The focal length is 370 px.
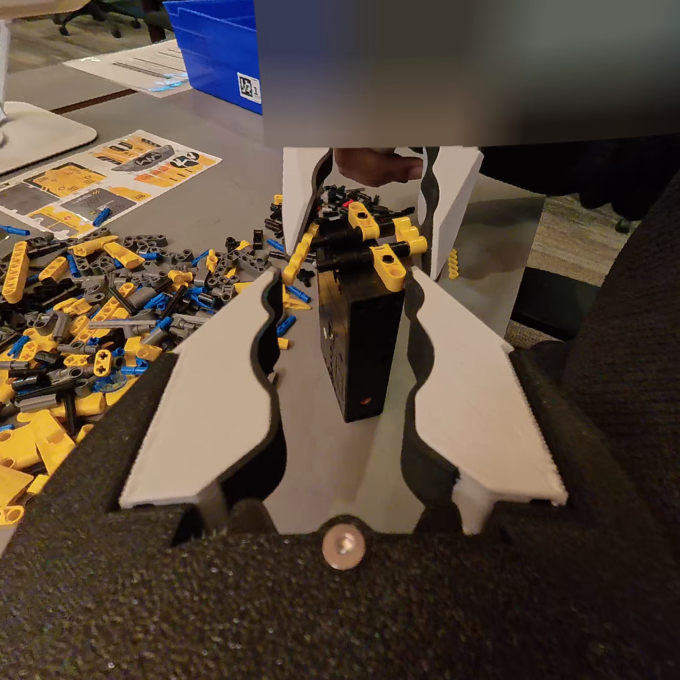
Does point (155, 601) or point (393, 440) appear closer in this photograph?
point (155, 601)

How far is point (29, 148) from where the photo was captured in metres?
0.389

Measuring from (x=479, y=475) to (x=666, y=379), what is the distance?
0.491 feet

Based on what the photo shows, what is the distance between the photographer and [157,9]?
77.15 inches

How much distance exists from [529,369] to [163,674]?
8.2 cm

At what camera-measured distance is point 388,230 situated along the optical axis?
0.162m

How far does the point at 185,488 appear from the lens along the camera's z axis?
0.066 m

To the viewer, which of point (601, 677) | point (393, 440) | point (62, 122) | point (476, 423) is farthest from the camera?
point (62, 122)

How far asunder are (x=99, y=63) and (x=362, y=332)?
2.435 feet

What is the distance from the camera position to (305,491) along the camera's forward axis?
0.664 ft

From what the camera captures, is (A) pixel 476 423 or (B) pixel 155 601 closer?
(B) pixel 155 601

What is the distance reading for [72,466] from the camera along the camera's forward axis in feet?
0.228

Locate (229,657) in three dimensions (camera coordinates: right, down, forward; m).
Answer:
(-0.012, 0.035, 0.046)

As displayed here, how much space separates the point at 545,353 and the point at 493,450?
263 millimetres

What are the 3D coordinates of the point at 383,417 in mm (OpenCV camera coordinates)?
(28, 46, 232)

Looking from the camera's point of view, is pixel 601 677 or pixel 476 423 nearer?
pixel 601 677

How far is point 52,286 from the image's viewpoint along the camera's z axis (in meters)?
0.259

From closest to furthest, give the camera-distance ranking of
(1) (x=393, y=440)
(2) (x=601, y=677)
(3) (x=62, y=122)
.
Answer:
1. (2) (x=601, y=677)
2. (1) (x=393, y=440)
3. (3) (x=62, y=122)

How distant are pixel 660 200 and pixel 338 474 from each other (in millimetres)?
252

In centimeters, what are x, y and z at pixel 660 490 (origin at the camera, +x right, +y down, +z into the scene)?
(11.5, 5.3, 13.7)

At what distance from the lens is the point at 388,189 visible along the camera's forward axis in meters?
0.408

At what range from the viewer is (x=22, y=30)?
9.520 ft

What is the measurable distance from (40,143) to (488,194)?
503 millimetres
